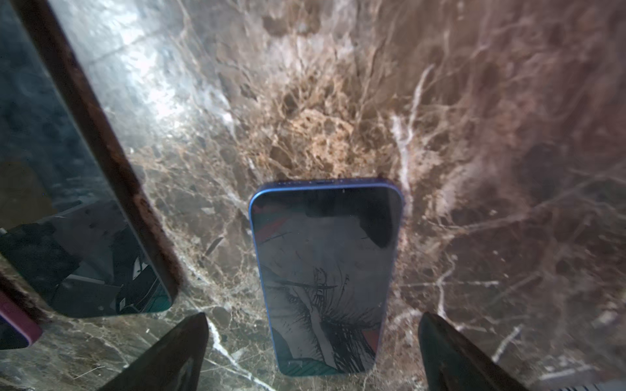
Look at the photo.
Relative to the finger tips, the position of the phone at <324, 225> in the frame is higher.
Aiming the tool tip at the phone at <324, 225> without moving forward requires 0.006 metres to the right and 0.029 metres up.
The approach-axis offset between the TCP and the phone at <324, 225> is 0.030 metres.
